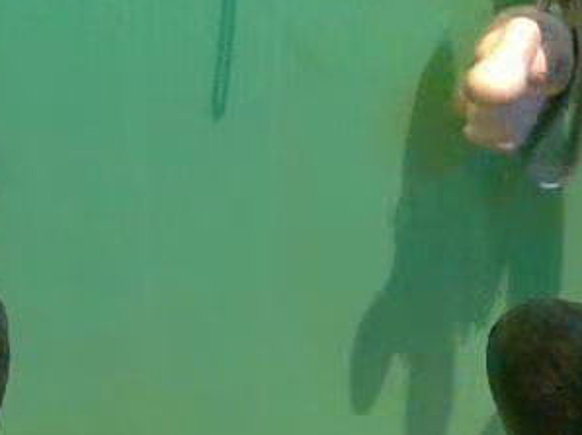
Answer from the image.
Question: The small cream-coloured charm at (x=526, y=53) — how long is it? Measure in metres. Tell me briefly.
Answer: 0.040 m end to end.

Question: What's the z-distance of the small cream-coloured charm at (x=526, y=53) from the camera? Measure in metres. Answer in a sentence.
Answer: The camera is 0.216 m from the small cream-coloured charm at (x=526, y=53).

